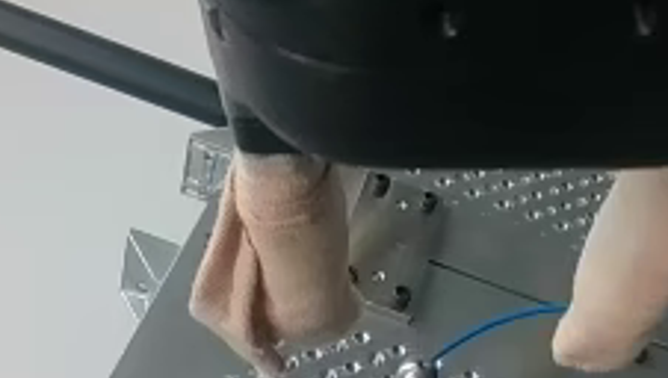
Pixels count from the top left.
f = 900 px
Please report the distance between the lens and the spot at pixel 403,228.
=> About 51.2 cm.
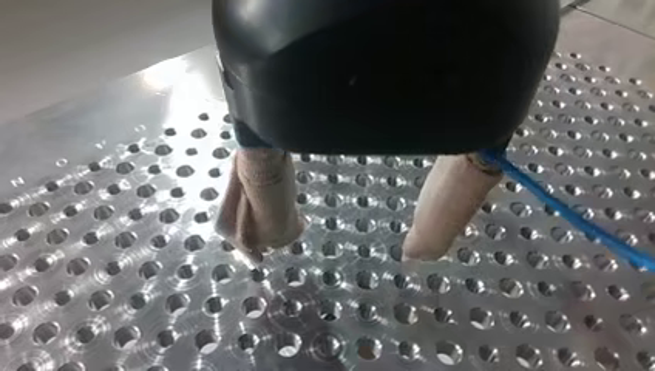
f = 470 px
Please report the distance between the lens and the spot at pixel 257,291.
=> About 18.1 cm.
